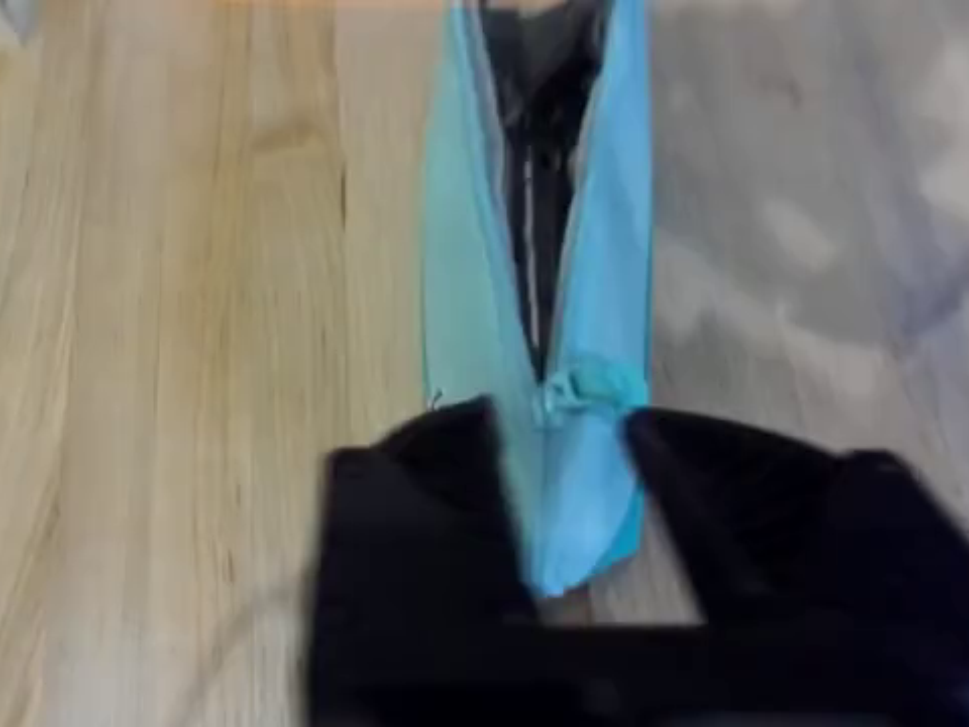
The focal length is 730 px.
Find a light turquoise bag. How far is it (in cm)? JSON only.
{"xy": [566, 404], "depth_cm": 22.4}
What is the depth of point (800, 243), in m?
0.311
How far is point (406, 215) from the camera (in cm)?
34.8
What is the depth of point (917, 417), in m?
0.282
